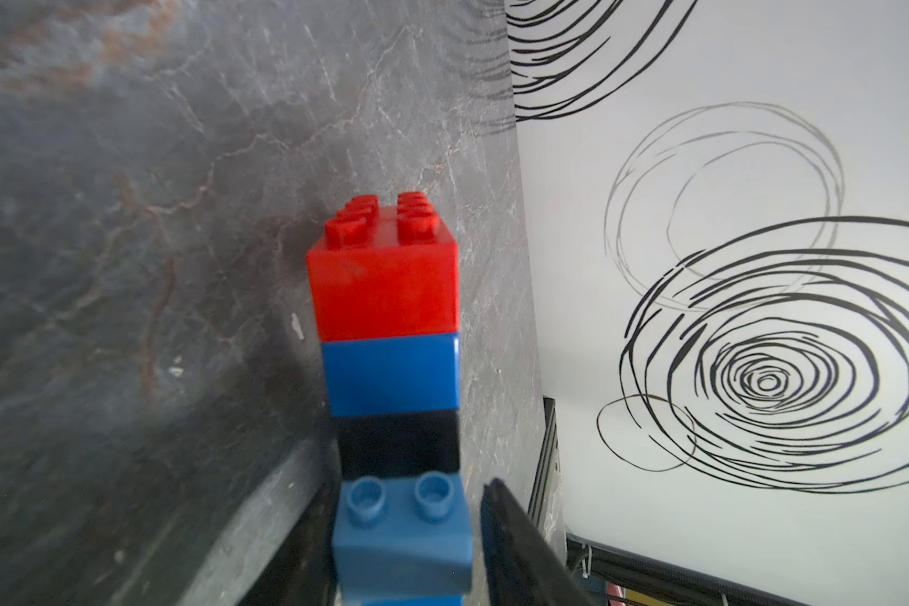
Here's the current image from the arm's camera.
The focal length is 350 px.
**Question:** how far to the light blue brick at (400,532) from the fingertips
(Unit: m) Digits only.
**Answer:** 0.017

